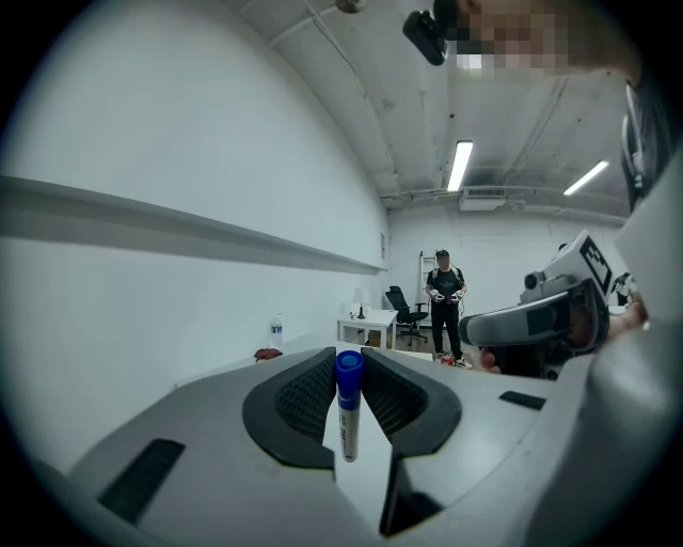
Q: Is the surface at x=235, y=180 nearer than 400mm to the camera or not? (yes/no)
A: No
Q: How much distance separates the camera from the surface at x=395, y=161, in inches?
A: 95in
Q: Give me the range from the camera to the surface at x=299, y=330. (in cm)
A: 123cm
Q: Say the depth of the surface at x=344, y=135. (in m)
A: 1.71m
